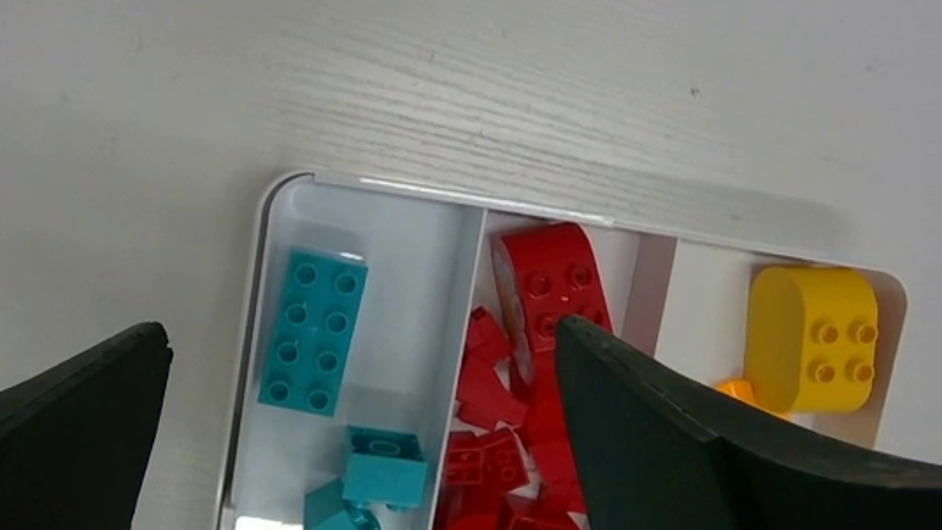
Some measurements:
(1) Suppose the picture is rotated 360 degrees. Which side of the gripper would the yellow brick seen at (811, 315) then be on, right or left?
Solution: Right
(2) Were this image turned on its side clockwise, would the teal brick seen at (323, 285) be shown above or below the yellow brick seen at (811, 315)?
Solution: Above
